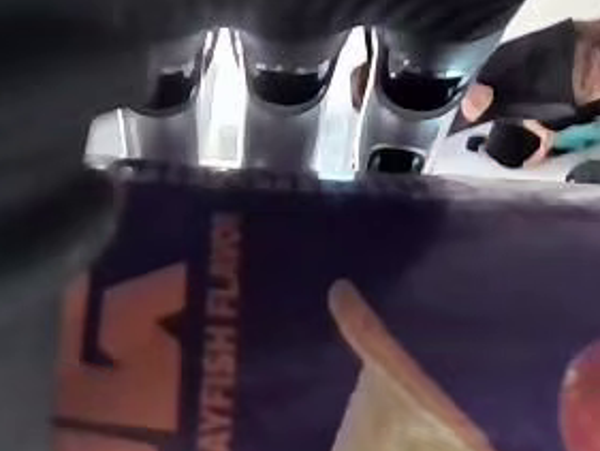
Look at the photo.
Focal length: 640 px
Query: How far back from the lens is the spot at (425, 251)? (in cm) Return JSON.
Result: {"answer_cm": 9.3}
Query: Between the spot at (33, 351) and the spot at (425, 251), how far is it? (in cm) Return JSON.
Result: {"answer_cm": 5.5}
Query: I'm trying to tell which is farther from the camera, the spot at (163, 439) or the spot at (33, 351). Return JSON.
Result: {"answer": "spot at (163, 439)"}
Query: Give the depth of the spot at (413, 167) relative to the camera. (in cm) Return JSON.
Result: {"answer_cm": 14.5}
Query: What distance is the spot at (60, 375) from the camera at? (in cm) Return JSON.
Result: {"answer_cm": 7.5}
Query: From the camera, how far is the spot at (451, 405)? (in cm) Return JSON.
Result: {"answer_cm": 8.6}
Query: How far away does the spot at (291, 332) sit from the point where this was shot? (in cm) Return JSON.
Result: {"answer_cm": 8.4}
